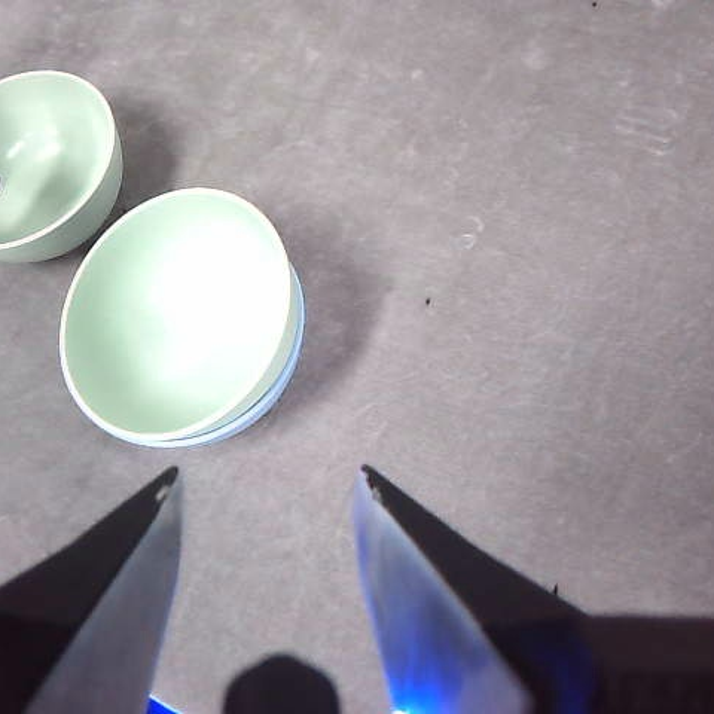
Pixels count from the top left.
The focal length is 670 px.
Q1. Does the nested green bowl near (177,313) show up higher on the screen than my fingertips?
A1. yes

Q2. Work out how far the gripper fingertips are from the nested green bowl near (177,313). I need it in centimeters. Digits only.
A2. 28.6

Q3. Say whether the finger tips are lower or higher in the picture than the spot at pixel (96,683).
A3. higher

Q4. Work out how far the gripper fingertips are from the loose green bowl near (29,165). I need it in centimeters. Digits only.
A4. 41.8

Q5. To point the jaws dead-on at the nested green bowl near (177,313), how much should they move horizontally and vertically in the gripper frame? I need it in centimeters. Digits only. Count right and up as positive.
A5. (-5.6, -5.2)

